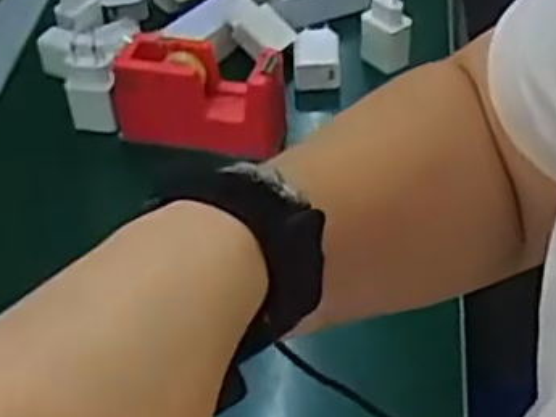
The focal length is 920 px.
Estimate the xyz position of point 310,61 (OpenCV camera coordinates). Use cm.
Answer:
(2.7, -12.5, 78.2)

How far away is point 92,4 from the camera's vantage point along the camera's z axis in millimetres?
836

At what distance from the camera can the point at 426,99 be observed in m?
0.340

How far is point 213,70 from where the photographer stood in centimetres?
73.3

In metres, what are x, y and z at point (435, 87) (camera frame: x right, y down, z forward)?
(0.059, -0.045, 0.347)

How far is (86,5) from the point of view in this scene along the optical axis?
83.3 cm

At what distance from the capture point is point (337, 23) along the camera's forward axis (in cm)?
87.1

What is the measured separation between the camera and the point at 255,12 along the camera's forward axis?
0.820 metres

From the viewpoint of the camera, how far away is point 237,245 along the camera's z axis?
0.238 meters

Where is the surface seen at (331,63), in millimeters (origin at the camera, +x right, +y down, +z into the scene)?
(44, -123, 778)

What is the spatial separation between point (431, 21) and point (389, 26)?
6.99 inches

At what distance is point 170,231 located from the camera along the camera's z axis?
24.5 centimetres

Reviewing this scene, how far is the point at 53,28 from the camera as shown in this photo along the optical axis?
814mm
